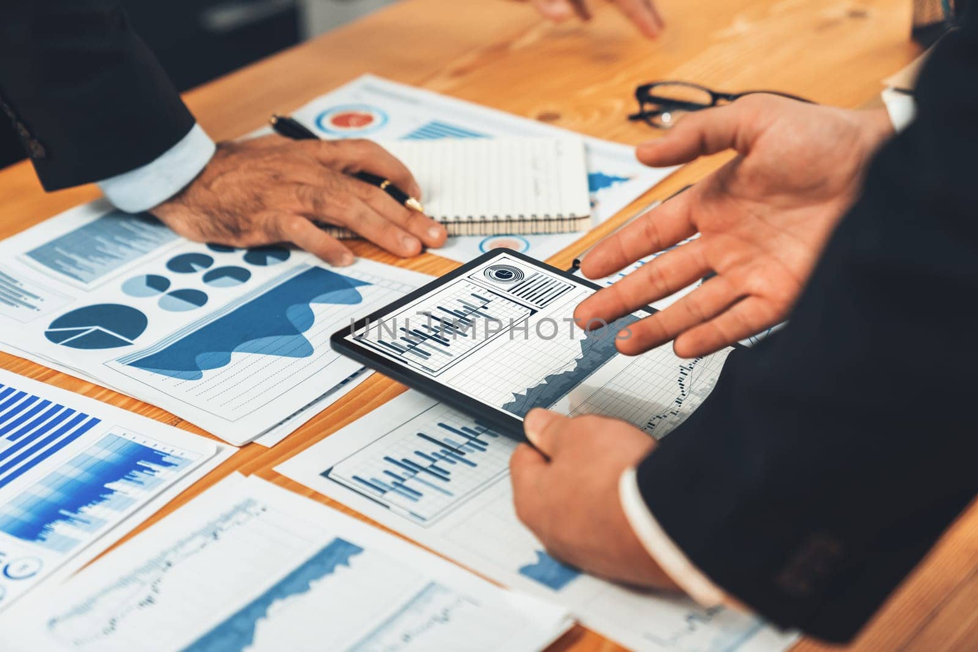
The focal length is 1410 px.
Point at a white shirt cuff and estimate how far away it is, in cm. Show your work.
Position in the image: (665, 545)
Endpoints: (618, 481), (712, 606)
Apparent span = √((712 - 618)² + (606 - 481)²) = 156 px
True span ≈ 7.5 cm
Distance from the camera = focal length × true span / apparent span = 1410 × 7.5 / 156 = 67.8 cm
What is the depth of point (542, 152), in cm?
103.4
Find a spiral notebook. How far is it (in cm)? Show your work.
Position in the image: (499, 185)
Endpoints: (327, 228), (587, 189)
Apparent span = √((587 - 327)² + (228 - 189)²) = 263 px
True span ≈ 18.6 cm
Distance from the camera = focal length × true span / apparent span = 1410 × 18.6 / 263 = 99.7 cm
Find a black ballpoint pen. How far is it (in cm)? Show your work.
Position in the image: (368, 178)
Endpoints: (272, 117), (423, 209)
Apparent span = √((423 - 272)² + (209 - 117)²) = 177 px
True span ≈ 12.9 cm
Distance from the camera = focal length × true span / apparent span = 1410 × 12.9 / 177 = 102.8 cm
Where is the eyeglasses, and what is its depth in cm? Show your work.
Position in the image: (683, 101)
Endpoints: (628, 117), (810, 101)
Apparent span = √((810 - 628)² + (117 - 101)²) = 183 px
True span ≈ 14.3 cm
Distance from the camera = focal length × true span / apparent span = 1410 × 14.3 / 183 = 110.2 cm
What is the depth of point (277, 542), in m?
0.730
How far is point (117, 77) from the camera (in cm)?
97.2
